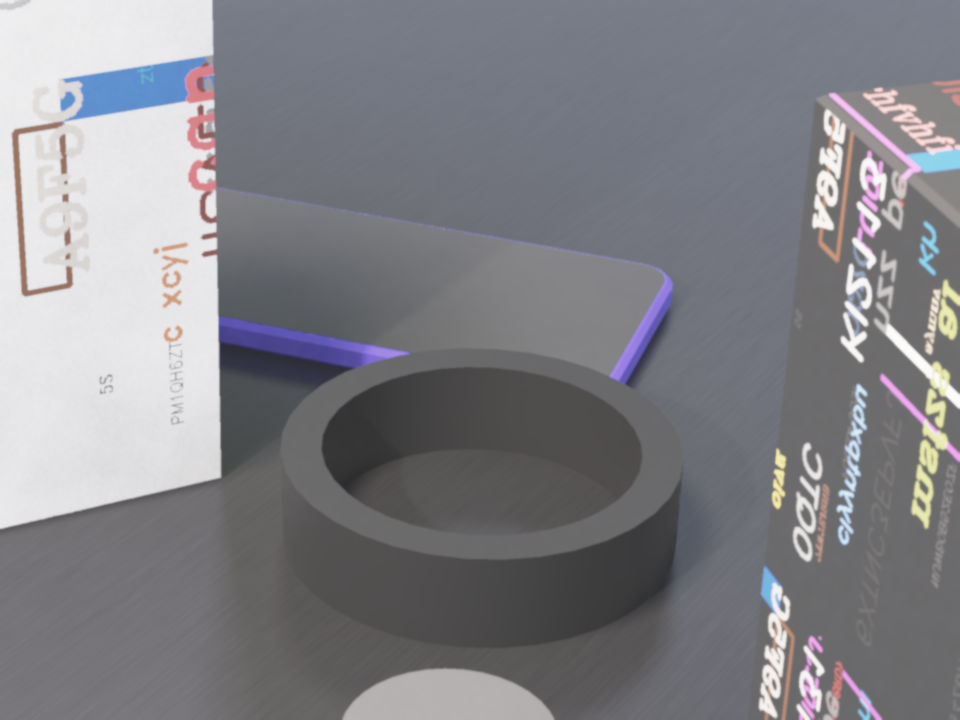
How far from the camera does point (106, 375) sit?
59.7 centimetres

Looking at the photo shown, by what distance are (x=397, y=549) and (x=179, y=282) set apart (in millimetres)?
87

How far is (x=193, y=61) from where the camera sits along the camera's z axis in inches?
22.40

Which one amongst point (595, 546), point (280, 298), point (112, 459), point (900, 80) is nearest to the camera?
point (595, 546)

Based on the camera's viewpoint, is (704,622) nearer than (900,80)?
Yes

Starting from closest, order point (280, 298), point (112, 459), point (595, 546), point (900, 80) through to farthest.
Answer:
point (595, 546) < point (112, 459) < point (280, 298) < point (900, 80)

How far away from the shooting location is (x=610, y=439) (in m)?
0.621

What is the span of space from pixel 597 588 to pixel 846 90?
0.331 metres

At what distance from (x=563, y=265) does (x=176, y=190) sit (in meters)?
0.163

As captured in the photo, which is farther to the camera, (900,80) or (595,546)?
(900,80)

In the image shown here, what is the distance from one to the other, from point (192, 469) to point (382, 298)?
0.316 feet

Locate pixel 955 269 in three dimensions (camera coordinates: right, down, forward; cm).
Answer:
(4.9, -0.9, 26.3)

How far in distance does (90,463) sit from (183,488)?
0.027 meters

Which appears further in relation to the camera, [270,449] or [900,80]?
[900,80]

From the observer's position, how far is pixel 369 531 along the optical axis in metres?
0.565

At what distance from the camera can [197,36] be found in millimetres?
567

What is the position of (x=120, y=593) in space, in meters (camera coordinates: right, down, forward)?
(-0.083, 0.054, 0.583)

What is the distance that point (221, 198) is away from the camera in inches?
29.35

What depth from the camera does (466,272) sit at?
2.329 feet

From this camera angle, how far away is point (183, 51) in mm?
567

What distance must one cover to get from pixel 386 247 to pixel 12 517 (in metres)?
0.162

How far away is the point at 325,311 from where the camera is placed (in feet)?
2.254

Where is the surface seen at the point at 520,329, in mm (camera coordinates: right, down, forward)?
(11, -8, 682)
